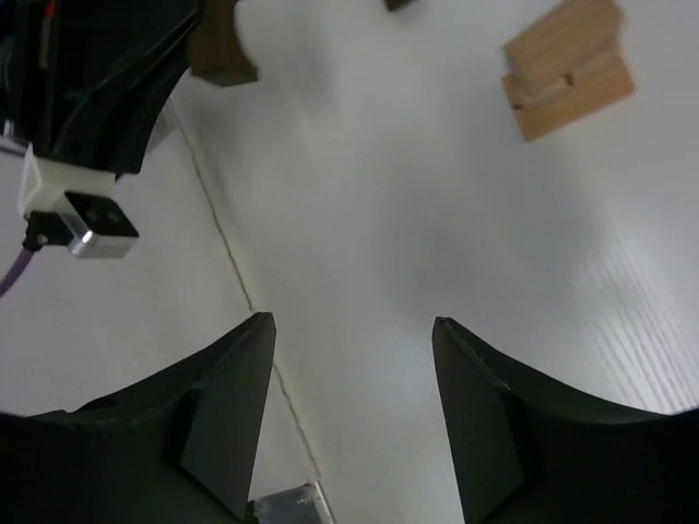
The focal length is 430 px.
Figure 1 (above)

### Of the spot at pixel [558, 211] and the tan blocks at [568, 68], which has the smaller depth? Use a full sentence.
Of the spot at pixel [558, 211] and the tan blocks at [568, 68], the one in front from the camera's view is the tan blocks at [568, 68].

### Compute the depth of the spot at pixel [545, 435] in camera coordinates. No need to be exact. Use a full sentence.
The camera is separated from the spot at pixel [545, 435] by 6 centimeters.

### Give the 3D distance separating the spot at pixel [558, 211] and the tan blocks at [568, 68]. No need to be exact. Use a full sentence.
The Euclidean distance from the spot at pixel [558, 211] to the tan blocks at [568, 68] measures 10 centimeters.

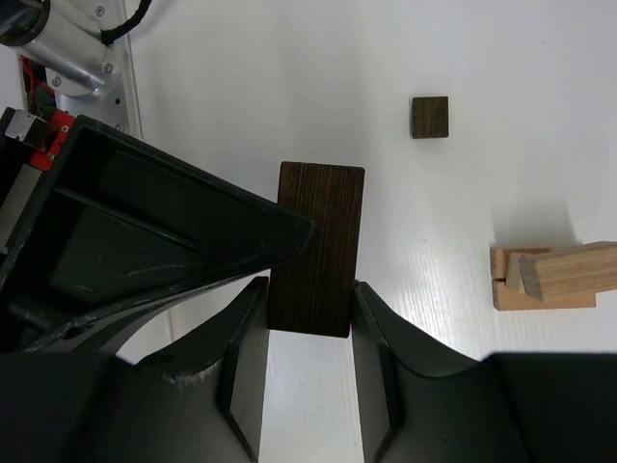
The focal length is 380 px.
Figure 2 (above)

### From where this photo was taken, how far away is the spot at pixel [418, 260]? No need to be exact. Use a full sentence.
The distance between the lens and the spot at pixel [418, 260] is 34 centimeters.

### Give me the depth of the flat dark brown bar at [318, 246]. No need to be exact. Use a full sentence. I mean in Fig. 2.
Measured from the camera, the flat dark brown bar at [318, 246] is 13 centimeters away.

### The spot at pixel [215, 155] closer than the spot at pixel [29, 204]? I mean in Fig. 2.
No.

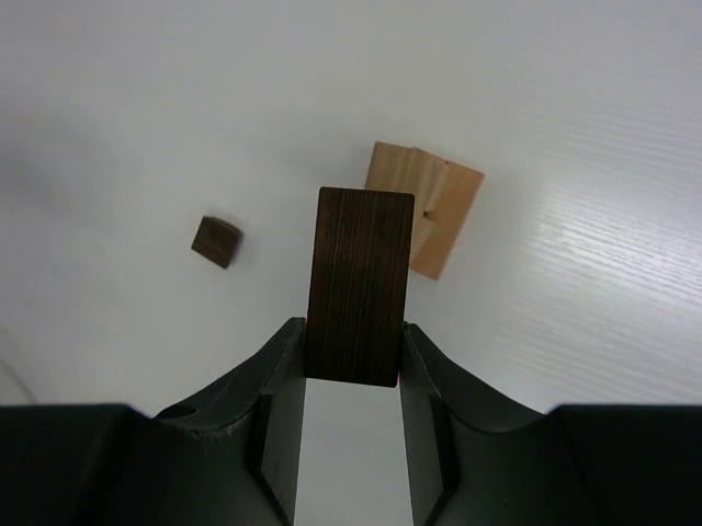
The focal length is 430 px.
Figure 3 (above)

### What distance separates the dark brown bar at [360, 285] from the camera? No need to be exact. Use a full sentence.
The dark brown bar at [360, 285] appears at a camera distance of 13 centimeters.

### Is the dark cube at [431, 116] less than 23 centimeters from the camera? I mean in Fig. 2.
No.

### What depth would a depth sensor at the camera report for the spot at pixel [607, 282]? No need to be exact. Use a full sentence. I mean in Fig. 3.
The estimated depth of the spot at pixel [607, 282] from the camera is 26 centimeters.

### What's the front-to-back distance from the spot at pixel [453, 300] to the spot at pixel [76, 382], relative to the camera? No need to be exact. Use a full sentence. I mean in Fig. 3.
Depth-wise, the spot at pixel [76, 382] exceeds the spot at pixel [453, 300] by 13 centimeters.

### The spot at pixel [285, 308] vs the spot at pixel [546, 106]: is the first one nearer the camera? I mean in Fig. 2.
Yes.

